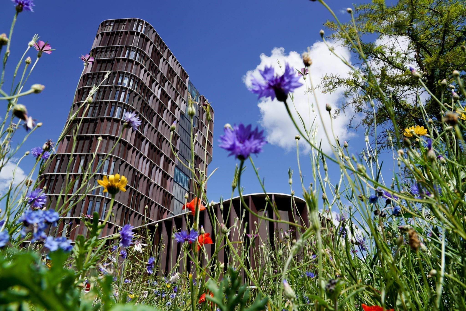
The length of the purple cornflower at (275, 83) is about 4.4 cm.
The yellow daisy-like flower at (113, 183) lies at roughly 43.7 cm from the camera.
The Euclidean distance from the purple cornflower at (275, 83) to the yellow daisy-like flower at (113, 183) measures 25.0 cm.
